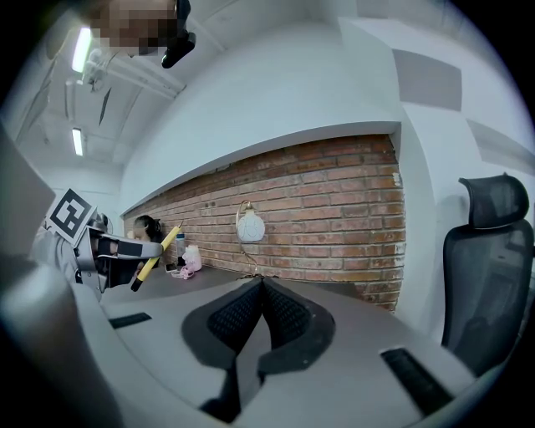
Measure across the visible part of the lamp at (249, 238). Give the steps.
Physical span ≈ 10.4 cm
Endpoints: (238, 238), (262, 238)
Span in pixels = 262 - 238 = 24 px
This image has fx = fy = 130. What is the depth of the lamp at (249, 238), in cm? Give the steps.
Distance = focal length × physical span / span in pixels = 130 × 10.4 / 24 = 56.3 cm
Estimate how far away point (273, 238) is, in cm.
63.9
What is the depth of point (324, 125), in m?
0.413
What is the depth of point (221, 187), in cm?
80.1
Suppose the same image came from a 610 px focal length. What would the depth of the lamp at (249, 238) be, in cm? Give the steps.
Distance = focal length × physical span / span in pixels = 610 × 10.4 / 24 = 264.3 cm
